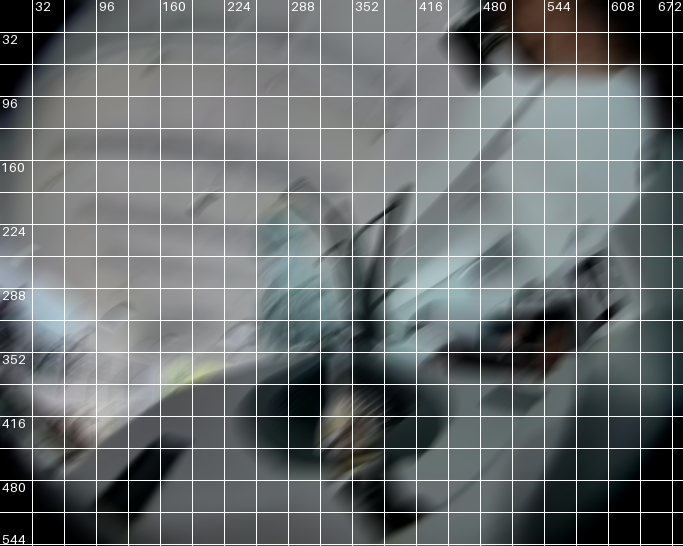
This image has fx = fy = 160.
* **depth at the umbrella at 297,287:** 0.18 m.
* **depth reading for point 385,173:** 1.54 m.
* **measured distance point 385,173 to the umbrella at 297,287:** 1.80 m.
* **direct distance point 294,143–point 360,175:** 0.95 m.
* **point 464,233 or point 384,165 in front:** Point 384,165.
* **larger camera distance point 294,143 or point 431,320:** Point 294,143.
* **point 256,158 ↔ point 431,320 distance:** 2.46 m.
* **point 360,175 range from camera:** 1.98 m.
